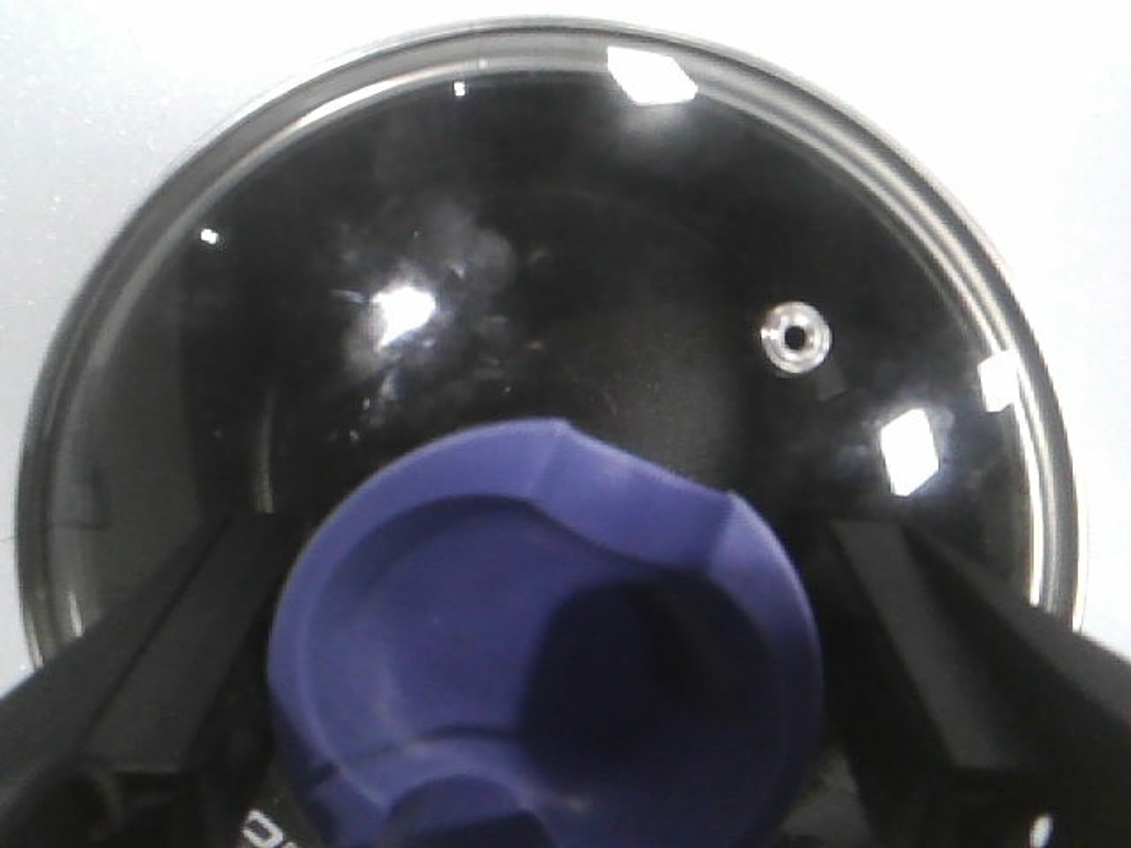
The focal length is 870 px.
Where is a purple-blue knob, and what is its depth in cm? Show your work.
Location: (548, 636)
Edges: (271, 633), (817, 633)
Apparent size = 817 - 271 = 546 px
True size: about 5.3 cm
Depth = focal length * true size / apparent size = 870 * 5.3 / 546 = 8.4 cm
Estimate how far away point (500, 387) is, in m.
0.204
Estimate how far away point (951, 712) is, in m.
0.077
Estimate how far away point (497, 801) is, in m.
0.083
